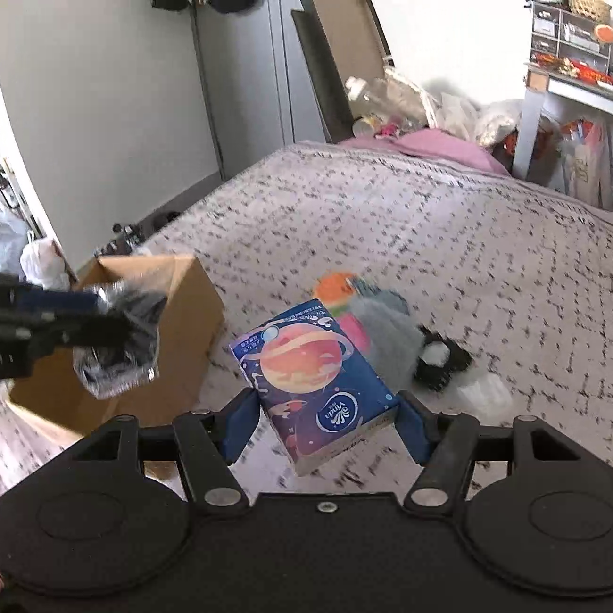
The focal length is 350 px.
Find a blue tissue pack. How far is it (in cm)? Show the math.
Pixel: (320, 394)
Edges: (265, 410), (361, 355)
Span in pixels = √((361 − 265)² + (410 − 355)²) = 111 px
Real span ≈ 4.5 cm
Depth = focal length × real span ÷ span in pixels = 350 × 4.5 ÷ 111 = 14.2 cm
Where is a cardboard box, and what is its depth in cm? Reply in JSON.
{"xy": [53, 401], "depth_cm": 28.0}
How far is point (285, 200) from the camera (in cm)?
56.9
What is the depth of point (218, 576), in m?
0.038
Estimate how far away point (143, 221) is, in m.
1.412
